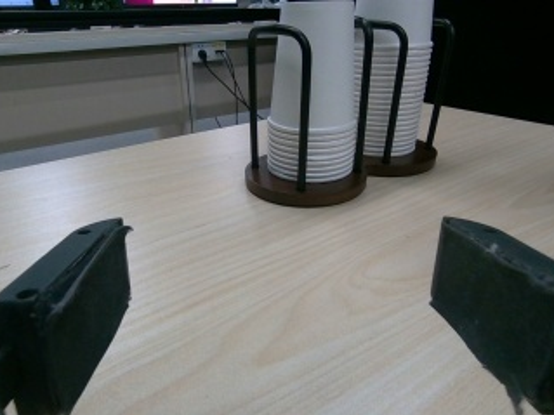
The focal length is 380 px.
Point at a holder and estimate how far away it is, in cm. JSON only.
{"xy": [280, 191], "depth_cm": 29.7}
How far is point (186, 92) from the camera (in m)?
1.70
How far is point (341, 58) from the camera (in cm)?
27.6
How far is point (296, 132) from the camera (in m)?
0.29
